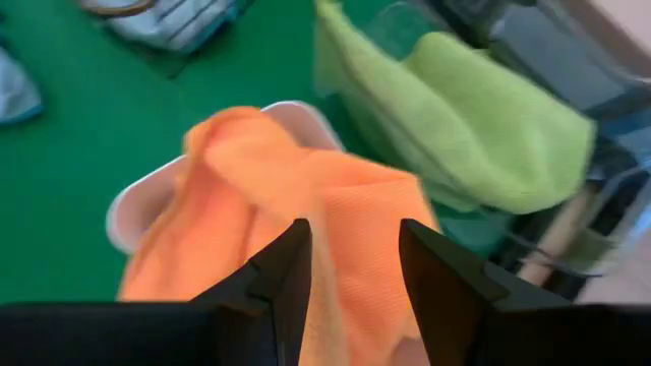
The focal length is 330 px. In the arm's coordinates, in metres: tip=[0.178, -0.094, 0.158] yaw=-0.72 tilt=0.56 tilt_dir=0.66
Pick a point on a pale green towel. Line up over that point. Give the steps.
Pale green towel: pixel (462, 122)
Going straight down, the gripper lands at: (329, 242)
Error right in the image: about 0.106 m
Error up in the image: about 0.090 m
Image right, in the arm's axes = (cos(yaw), sin(yaw)) = (cos(-0.72), sin(-0.72)) = (0.752, -0.659)
Image up, in the arm's axes = (-sin(yaw), cos(yaw)) = (0.659, 0.752)
Move = error right * image right + error up * image up = 0.106 * (0.752, -0.659) + 0.090 * (0.659, 0.752) = (0.139, -0.002) m
Goal = tip + move = (0.178, -0.094) + (0.139, -0.002) = (0.317, -0.096) m
Distance to move = sqrt(0.139^2 + (-0.002)^2) = 0.139 m
Lined up to begin with (within 0.02 m)? 0.139 >= 0.02, so no
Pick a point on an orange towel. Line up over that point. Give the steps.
Orange towel: pixel (236, 173)
Going straight down, the gripper lands at: (329, 242)
Error right in the image: about -0.048 m
Error up in the image: about 0.034 m
Image right, in the arm's axes = (cos(yaw), sin(yaw)) = (cos(-0.72), sin(-0.72)) = (0.752, -0.659)
Image up, in the arm's axes = (-sin(yaw), cos(yaw)) = (0.659, 0.752)
Move = error right * image right + error up * image up = -0.048 * (0.752, -0.659) + 0.034 * (0.659, 0.752) = (-0.014, 0.057) m
Goal = tip + move = (0.178, -0.094) + (-0.014, 0.057) = (0.164, -0.037) m
Distance to move = sqrt((-0.014)^2 + 0.057^2) = 0.059 m
Lined up to begin with (within 0.02 m)? 0.059 >= 0.02, so no
